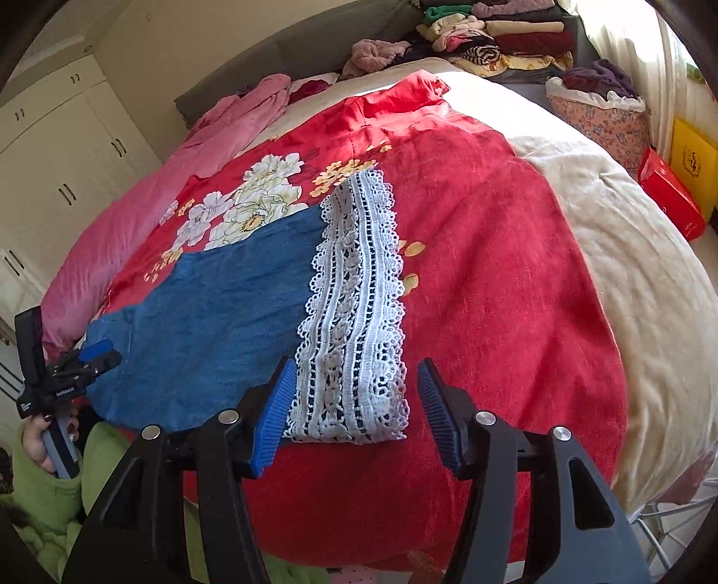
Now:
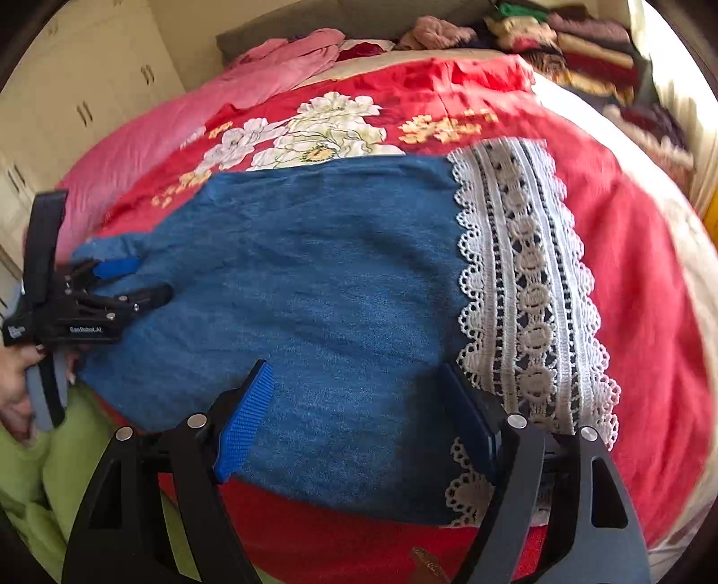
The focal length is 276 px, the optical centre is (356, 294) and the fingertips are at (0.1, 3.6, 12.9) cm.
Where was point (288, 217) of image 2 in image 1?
[225, 280]
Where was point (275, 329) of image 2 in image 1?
[212, 368]
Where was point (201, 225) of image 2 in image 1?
[177, 295]
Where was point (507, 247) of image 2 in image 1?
[339, 280]
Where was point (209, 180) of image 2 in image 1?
[180, 258]
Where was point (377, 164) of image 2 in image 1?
[281, 224]
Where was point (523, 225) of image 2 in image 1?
[352, 260]
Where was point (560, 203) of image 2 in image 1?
[386, 230]
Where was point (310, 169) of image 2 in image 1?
[242, 240]
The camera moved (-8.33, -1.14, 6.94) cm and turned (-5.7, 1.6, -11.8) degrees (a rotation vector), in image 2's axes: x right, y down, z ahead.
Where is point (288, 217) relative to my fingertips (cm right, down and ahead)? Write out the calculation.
Match in image 1: (225, 280)
Lens distortion: too large to triangulate
Depth ≈ 17.1 cm
Right of the camera ≈ -4.4 cm
Down from the camera ≈ -5.1 cm
From the fingertips = (right, down, depth) - fingertips = (-4.4, -5.1, 17.1) - (0.1, 3.6, 12.9) = (-4.5, -8.7, 4.2) cm
Would closing now pinch that exact spot? no
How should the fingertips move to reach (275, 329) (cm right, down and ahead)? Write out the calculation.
Match in image 1: (212, 368)
Lens distortion: too large to triangulate
Depth ≈ 12.9 cm
Right of the camera = (x - centre x) * depth / focal length = (275 - 356) * 12.9 / 276 = -3.8 cm
Down from the camera = (y - centre y) * depth / focal length = (329 - 294) * 12.9 / 276 = 1.6 cm
From the fingertips = (right, down, depth) - fingertips = (-3.8, 1.6, 12.9) - (0.1, 3.6, 12.9) = (-3.9, -2.0, 0.0) cm
Would closing now pinch that exact spot? no
